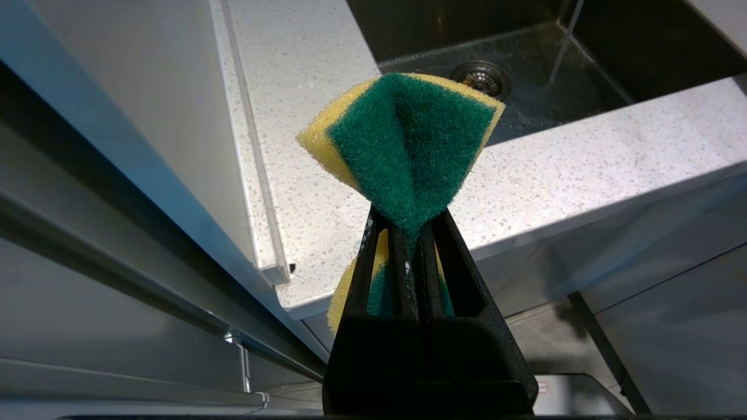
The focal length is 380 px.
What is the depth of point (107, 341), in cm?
17.6
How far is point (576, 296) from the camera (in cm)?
108.2
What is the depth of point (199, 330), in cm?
27.3
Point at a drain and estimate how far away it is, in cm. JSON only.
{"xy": [481, 74], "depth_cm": 75.9}
